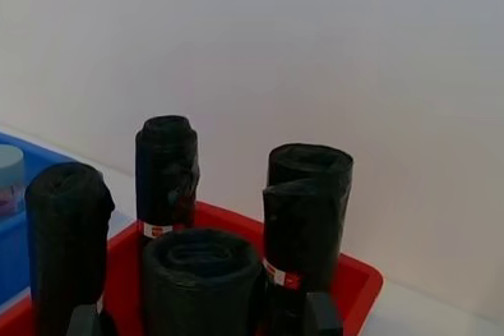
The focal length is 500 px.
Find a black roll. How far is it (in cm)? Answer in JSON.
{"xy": [202, 275], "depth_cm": 19.2}
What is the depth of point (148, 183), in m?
0.324
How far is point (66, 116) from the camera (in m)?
0.634
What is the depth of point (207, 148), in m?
0.521
